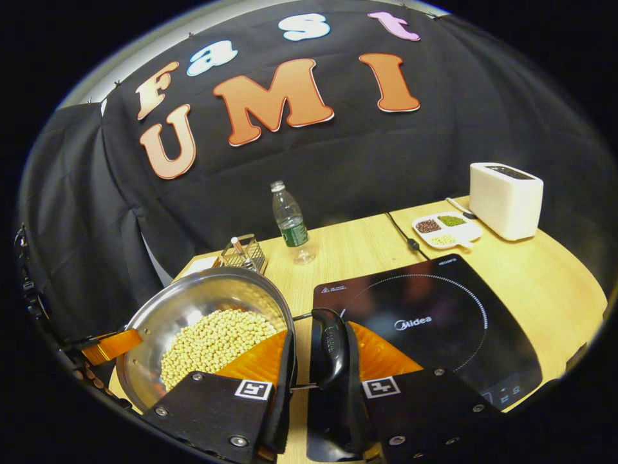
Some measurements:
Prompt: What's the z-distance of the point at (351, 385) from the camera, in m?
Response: Roughly 0.065 m.

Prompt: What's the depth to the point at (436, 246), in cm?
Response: I'd say 40.8 cm.

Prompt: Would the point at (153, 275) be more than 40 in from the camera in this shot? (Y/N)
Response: N

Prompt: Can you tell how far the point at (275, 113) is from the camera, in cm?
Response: It's about 57.5 cm away.

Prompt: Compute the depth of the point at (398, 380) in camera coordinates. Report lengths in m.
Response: Around 0.058 m.

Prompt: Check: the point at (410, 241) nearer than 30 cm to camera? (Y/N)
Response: N

